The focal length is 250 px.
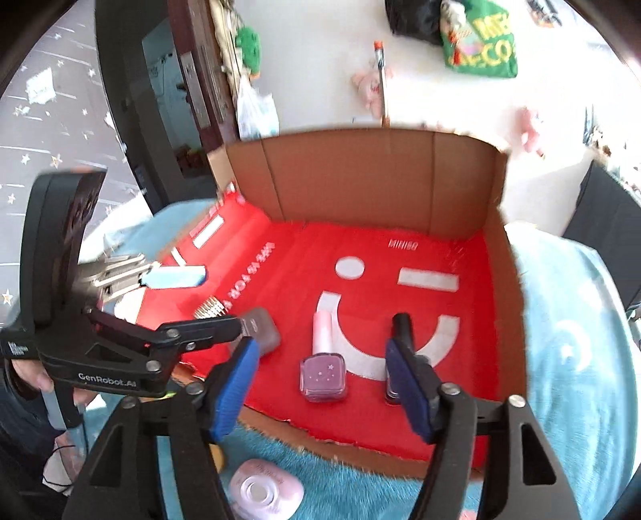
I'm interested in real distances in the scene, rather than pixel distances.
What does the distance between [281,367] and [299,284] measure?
9.5cm

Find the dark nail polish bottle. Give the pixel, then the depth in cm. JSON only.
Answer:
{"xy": [401, 326], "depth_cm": 19.0}

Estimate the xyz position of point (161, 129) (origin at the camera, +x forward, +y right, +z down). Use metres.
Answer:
(1.559, -1.435, -1.343)

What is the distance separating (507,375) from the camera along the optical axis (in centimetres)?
11.8

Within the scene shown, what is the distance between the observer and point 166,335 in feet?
0.352

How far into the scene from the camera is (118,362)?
77mm

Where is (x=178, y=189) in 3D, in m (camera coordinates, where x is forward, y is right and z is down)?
(1.968, -1.373, -0.854)

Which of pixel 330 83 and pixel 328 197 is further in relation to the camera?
pixel 330 83

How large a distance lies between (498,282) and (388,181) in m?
0.160

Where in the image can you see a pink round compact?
(265, 492)

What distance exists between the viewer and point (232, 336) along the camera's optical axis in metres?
0.143

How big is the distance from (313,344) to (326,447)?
0.087 m

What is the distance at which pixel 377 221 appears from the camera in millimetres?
302

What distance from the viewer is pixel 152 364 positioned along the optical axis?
0.288 feet

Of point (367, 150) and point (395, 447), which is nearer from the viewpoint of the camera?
point (395, 447)

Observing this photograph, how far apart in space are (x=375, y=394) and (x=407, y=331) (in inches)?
2.21

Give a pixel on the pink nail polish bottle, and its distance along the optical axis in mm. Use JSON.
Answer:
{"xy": [323, 376], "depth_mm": 169}

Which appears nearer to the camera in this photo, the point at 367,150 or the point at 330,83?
the point at 367,150

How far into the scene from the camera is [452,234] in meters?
0.266

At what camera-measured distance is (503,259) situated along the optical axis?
0.168 metres
